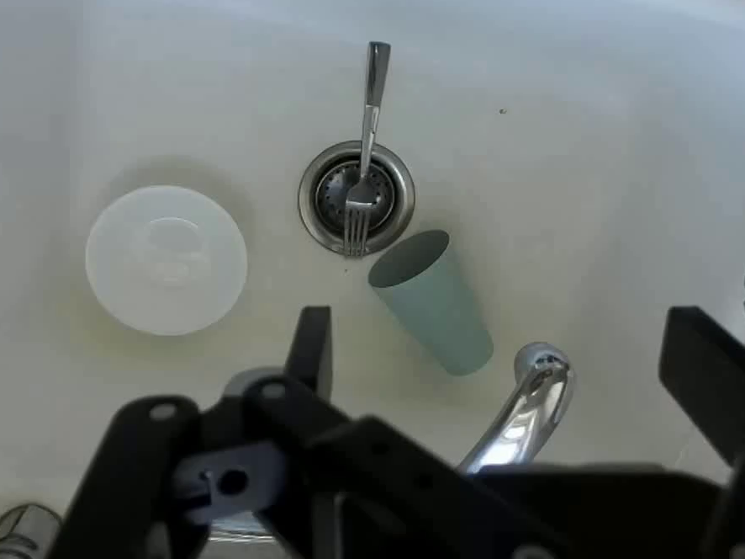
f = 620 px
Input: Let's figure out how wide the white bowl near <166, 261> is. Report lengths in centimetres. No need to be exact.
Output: 14 cm
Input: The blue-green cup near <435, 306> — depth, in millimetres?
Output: 572 mm
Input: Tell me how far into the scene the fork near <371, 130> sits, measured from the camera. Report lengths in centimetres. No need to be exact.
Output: 58 cm
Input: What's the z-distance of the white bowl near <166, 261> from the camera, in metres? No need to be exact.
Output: 0.56 m
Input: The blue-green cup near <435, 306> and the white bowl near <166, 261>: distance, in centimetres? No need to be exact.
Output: 25 cm
